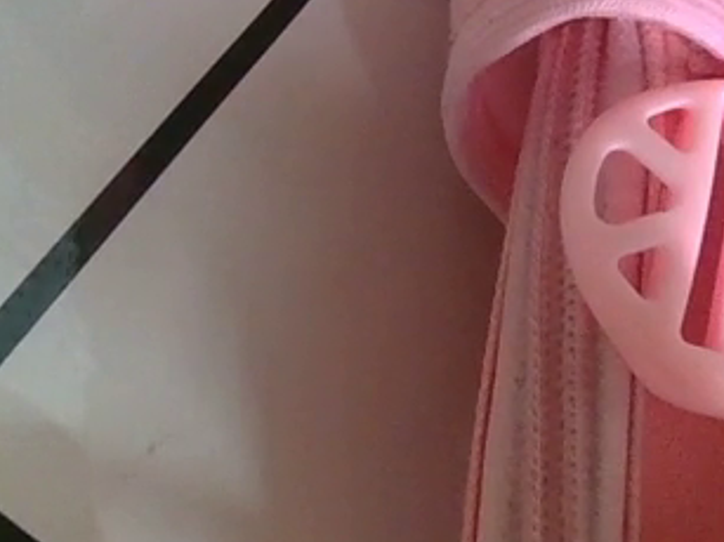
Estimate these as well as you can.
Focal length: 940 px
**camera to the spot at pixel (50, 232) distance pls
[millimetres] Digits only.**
94

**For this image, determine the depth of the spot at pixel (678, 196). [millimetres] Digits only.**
86

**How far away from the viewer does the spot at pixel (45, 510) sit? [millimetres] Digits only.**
94

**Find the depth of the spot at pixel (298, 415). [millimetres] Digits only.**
120

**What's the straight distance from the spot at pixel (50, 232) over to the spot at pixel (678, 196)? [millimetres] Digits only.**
61

